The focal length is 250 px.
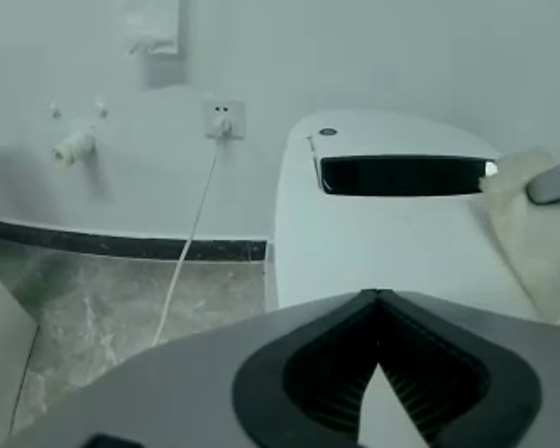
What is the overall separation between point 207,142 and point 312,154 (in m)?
0.360

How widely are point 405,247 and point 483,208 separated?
12.4 cm

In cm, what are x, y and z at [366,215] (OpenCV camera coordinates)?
(7.8, -0.6, 22.8)

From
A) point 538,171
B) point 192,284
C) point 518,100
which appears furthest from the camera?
point 192,284

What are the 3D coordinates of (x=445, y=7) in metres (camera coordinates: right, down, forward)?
(0.292, -0.421, 0.307)

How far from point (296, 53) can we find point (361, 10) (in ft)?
0.478

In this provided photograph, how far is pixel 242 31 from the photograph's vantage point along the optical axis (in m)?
0.396

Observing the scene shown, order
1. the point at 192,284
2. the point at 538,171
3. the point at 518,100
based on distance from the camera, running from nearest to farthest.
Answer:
the point at 538,171, the point at 518,100, the point at 192,284

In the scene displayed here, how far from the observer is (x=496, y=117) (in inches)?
17.83

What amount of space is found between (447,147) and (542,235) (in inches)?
6.90

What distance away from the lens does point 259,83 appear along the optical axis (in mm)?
461

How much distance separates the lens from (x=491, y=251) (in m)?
0.193

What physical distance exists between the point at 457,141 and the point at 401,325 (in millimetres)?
351

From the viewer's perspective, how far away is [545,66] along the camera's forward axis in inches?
12.90

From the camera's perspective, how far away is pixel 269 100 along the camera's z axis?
48.3 cm

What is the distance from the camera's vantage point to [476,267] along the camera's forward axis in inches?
7.31

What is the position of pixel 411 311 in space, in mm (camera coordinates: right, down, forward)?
(45, 34, 84)

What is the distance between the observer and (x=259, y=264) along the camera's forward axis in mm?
802

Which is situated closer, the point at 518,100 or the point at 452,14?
the point at 452,14

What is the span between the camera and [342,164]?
24.9cm

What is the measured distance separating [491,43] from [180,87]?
2.221 ft

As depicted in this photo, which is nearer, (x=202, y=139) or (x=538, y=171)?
(x=538, y=171)

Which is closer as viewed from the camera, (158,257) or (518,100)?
(518,100)
